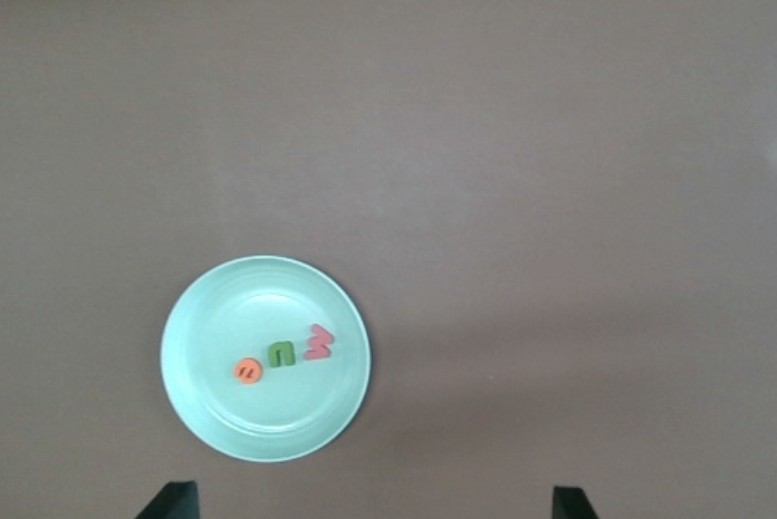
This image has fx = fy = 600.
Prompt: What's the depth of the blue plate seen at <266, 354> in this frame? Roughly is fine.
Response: 59 cm

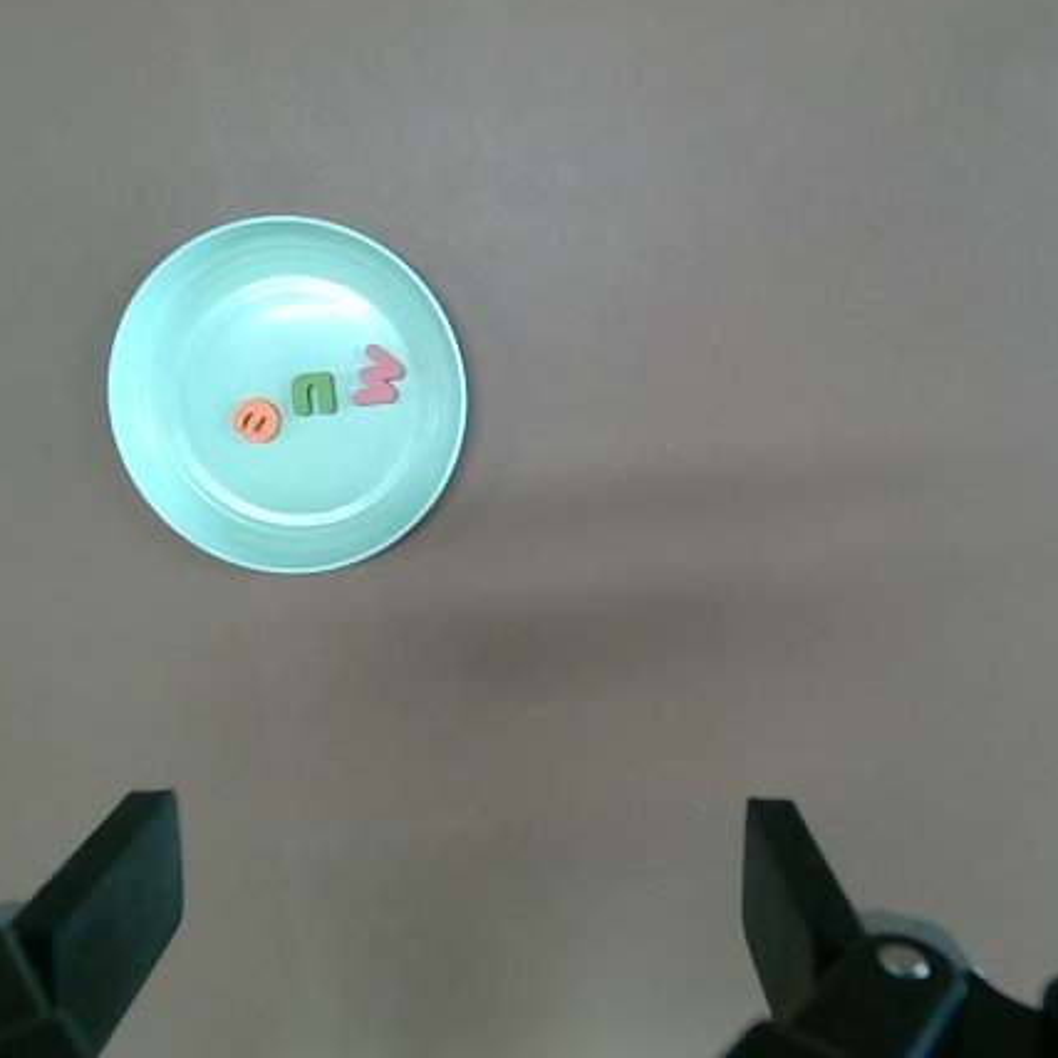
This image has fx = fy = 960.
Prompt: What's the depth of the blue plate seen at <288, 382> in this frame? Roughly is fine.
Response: 55 cm

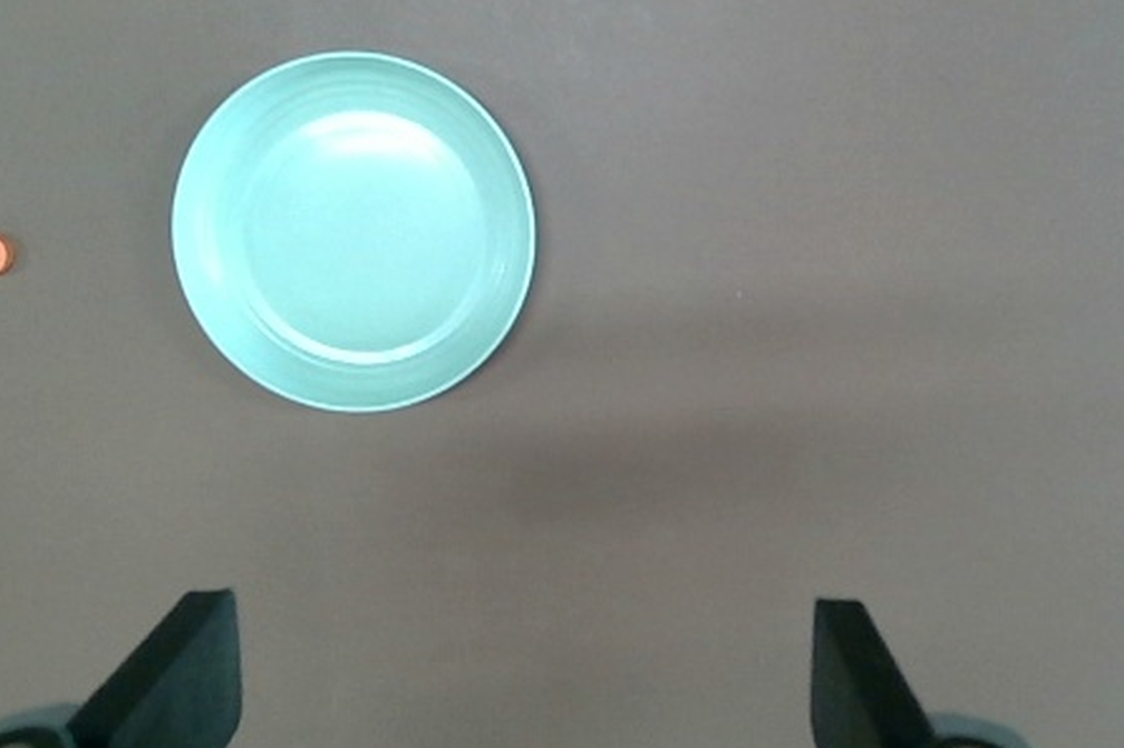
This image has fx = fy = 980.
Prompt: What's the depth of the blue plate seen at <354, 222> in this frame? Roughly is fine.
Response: 55 cm

